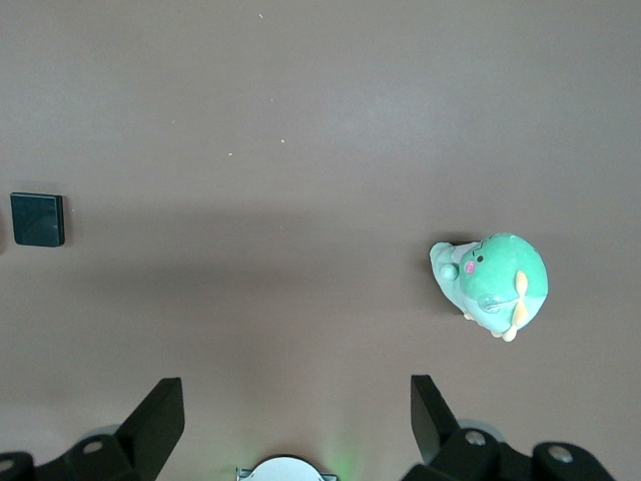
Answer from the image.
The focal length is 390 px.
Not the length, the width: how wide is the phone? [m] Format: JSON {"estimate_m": 0.08}
